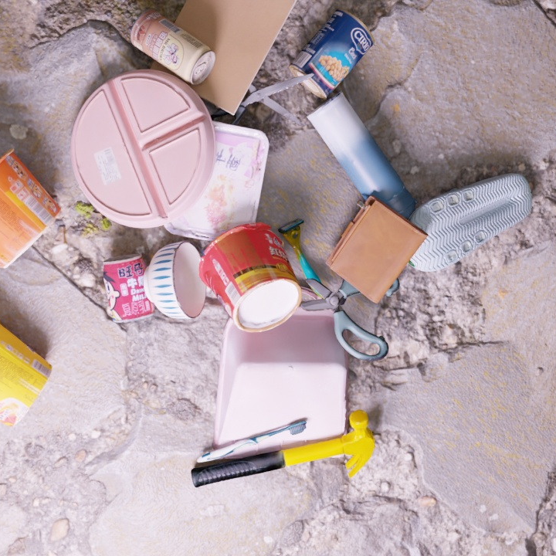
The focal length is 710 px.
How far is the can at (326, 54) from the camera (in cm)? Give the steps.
Edges: (360, 20), (304, 86)
Physical size across the line of sight ≈ 12.8 cm
Apparent size = √((360 − 304)² + (86 − 20)²) = 87 px
Depth = focal length × physical size ÷ apparent size = 710 × 12.8 ÷ 87 = 104.5 cm
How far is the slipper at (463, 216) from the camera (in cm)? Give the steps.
Edges: (410, 258), (531, 197)
Physical size across the line of sight ≈ 21.2 cm
Apparent size = √((531 − 410)² + (258 − 197)²) = 136 px
Depth = focal length × physical size ÷ apparent size = 710 × 21.2 ÷ 136 = 110.7 cm
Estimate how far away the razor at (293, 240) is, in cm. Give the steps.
Edges: (291, 221), (311, 299)
Physical size across the line of sight ≈ 12.7 cm
Apparent size = √((311 − 291)² + (299 − 221)²) = 81 px
Depth = focal length × physical size ÷ apparent size = 710 × 12.7 ÷ 81 = 111.3 cm
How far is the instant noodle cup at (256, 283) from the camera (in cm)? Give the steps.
Edges: (221, 234), (286, 320)
Physical size across the line of sight ≈ 15.8 cm
Apparent size = √((286 − 221)² + (320 − 234)²) = 108 px
Depth = focal length × physical size ÷ apparent size = 710 × 15.8 ÷ 108 = 103.9 cm
